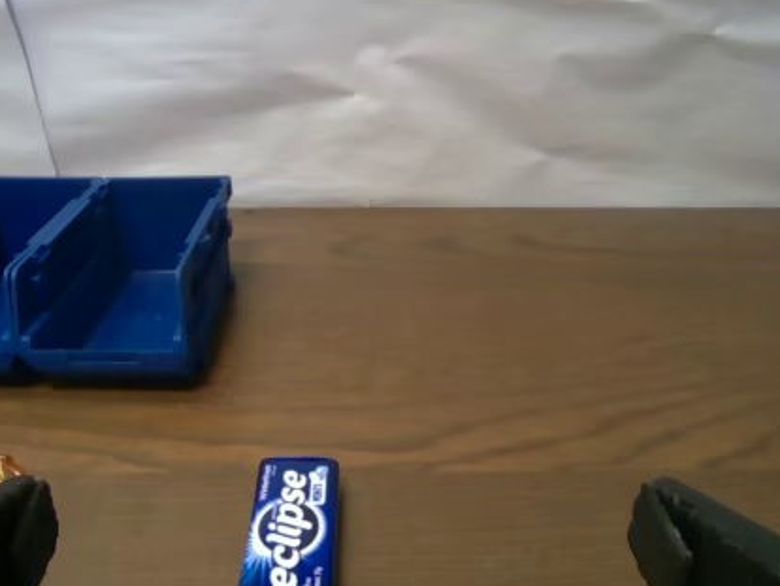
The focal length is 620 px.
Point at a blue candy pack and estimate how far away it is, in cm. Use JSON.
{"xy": [289, 571], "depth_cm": 24.5}
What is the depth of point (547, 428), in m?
0.35
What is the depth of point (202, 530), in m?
0.29
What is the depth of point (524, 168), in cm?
59.7
